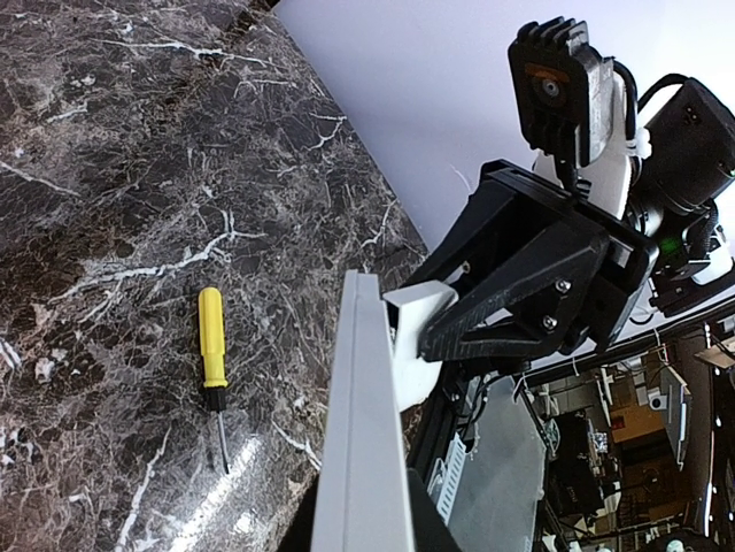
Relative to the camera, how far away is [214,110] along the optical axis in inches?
15.68

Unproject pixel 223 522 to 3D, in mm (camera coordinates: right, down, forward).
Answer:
(-101, 183, 244)

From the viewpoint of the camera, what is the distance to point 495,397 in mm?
742

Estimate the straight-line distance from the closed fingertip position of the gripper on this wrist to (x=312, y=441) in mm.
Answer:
276

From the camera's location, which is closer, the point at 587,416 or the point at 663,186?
the point at 663,186

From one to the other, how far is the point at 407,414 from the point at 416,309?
0.38 m

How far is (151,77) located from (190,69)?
0.210 feet

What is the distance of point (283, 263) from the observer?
0.41m

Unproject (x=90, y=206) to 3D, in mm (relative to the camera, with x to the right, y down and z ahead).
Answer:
(-204, -54, 250)

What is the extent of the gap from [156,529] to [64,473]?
7.3cm

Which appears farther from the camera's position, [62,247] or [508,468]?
[508,468]

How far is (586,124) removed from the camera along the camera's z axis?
0.393 feet

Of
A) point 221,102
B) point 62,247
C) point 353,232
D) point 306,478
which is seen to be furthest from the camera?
point 353,232

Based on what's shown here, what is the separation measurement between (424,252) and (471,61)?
1.182 ft

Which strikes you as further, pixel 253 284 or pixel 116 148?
pixel 253 284

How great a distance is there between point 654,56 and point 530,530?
0.96 m

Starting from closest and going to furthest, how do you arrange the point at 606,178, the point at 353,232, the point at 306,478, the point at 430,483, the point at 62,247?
the point at 606,178 < the point at 62,247 < the point at 306,478 < the point at 430,483 < the point at 353,232

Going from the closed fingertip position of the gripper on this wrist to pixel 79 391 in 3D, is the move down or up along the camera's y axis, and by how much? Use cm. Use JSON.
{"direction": "down", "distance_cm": 1.9}

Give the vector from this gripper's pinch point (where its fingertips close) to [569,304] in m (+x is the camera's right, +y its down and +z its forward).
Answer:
(0.091, -0.042, 0.065)

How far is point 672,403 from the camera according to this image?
2.217 feet

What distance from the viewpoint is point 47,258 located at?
0.695ft

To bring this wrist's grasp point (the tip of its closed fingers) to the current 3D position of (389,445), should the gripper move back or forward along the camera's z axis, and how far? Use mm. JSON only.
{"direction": "back", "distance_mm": 24}

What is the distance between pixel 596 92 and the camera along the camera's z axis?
110 millimetres

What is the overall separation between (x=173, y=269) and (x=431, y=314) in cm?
23.5

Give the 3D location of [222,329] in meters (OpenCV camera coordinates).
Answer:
(-0.108, 0.041, 0.299)

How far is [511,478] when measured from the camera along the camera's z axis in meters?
0.68

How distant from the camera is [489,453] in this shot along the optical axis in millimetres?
631
